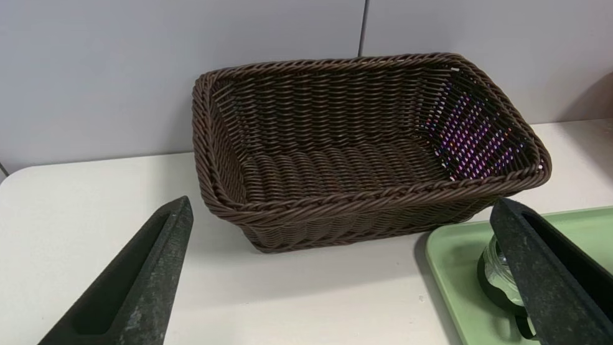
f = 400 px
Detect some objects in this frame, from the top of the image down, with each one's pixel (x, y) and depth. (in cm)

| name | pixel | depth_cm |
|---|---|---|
| dark brown wicker basket | [294, 155] | 46.8 |
| clear glass jar | [497, 272] | 32.7 |

